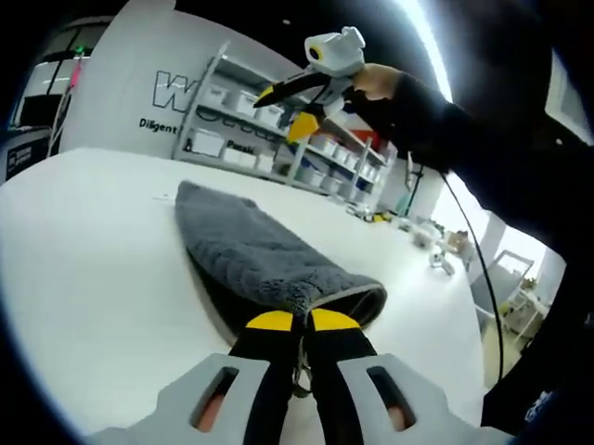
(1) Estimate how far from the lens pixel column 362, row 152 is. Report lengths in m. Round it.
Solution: Estimated at 3.75 metres.
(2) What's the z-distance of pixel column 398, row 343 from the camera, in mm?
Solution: The depth is 176 millimetres.
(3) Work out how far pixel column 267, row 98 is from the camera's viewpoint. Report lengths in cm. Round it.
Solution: Estimated at 32 centimetres.
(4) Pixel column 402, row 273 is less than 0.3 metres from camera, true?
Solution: no
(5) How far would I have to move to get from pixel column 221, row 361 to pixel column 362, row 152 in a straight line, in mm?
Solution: Close to 4199 millimetres.
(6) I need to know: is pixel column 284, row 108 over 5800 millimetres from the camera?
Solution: no
